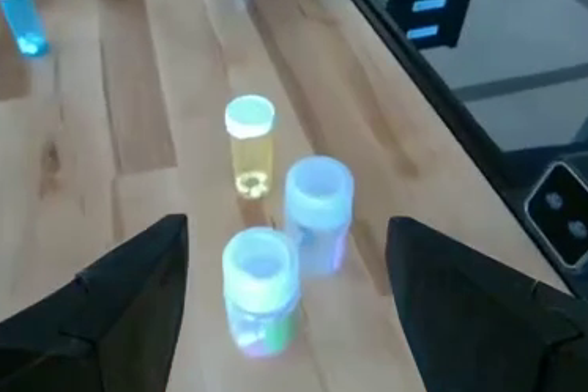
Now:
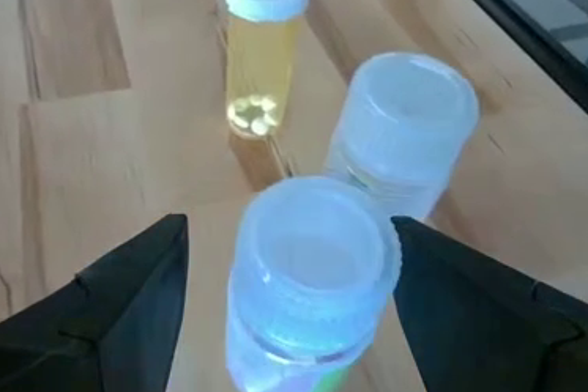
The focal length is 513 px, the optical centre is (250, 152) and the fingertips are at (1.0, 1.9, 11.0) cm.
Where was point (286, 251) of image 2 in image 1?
[243, 264]
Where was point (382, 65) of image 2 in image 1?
[303, 166]
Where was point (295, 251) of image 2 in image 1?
[247, 264]
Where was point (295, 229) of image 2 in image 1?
[248, 254]
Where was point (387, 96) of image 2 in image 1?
[303, 184]
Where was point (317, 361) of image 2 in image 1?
[266, 317]
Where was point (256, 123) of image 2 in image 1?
[253, 189]
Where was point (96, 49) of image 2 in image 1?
[156, 140]
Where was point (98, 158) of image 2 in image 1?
[157, 212]
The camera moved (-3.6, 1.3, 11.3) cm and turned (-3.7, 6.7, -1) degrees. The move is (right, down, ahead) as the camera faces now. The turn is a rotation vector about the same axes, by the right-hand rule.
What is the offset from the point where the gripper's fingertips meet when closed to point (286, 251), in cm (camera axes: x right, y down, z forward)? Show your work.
In image 1: (243, 264)
Lens distortion: small
With the camera's turn undone = (243, 264) rotated by (3.7, -6.7, 1) degrees = (181, 230)
Shift in x = 181 - 286 = -105 px
Pixels from centre = 181 - 250 = -69 px
Depth = (focal length * move right - pixels from centre * move ahead) / shift = (513 * (-3.6) - (-69) * 11.3) / (-105) = (-1846.8 - (-779.7)) / (-105) = -1067.1 / (-105) = 10.2 cm
Right of the camera = (x - centre x) * depth / focal length = (286 - 250) * 10.2 / 513 = 0.7 cm
Down from the camera = (y - centre y) * depth / focal length = (251 - 152) * 10.2 / 513 = 2.0 cm
From the fingertips = (right, down, depth) - fingertips = (0.7, 2.0, 10.2) - (1.0, 1.9, 11.0) = (-0.3, 0.1, -0.8) cm
Between the fingers? yes
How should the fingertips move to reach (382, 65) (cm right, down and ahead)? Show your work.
In image 1: (303, 166)
Lens distortion: small
With the camera's turn undone = (303, 166) rotated by (3.7, -6.7, 1) degrees = (243, 133)
Shift in x = 243 - 382 = -139 px
Pixels from centre = 243 - 250 = -7 px
Depth = (focal length * move right - pixels from centre * move ahead) / shift = (513 * (-3.6) - (-7) * 11.3) / (-139) = (-1846.8 - (-79.1)) / (-139) = -1767.7 / (-139) = 12.7 cm
Right of the camera = (x - centre x) * depth / focal length = (382 - 250) * 12.7 / 513 = 3.3 cm
Down from the camera = (y - centre y) * depth / focal length = (65 - 152) * 12.7 / 513 = -2.2 cm
From the fingertips = (right, down, depth) - fingertips = (3.3, -2.2, 12.7) - (1.0, 1.9, 11.0) = (2.3, -4.1, 1.7) cm
Between the fingers? no
